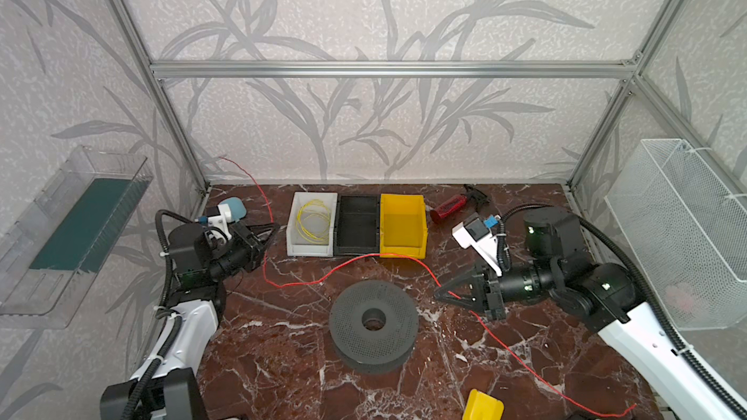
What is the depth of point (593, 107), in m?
1.079
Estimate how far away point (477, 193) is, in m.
1.186
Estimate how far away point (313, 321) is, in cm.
94.5
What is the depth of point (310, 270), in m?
1.039
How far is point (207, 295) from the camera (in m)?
0.626
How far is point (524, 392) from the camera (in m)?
0.842
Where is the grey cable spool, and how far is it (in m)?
(375, 352), 0.824 m
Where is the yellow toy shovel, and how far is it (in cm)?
(483, 414), 80.0 cm
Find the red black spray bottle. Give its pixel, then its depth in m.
(445, 207), 1.127 m
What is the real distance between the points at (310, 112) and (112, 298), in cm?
65.8
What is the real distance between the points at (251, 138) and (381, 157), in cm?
39.5
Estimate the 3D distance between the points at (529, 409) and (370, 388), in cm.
33.7
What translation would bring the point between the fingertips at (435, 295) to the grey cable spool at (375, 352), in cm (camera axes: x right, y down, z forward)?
-9.2, 16.1, 20.2
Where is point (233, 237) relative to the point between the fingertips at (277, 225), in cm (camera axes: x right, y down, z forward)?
-6.6, 2.2, -7.6
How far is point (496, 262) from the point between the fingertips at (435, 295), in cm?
11.4
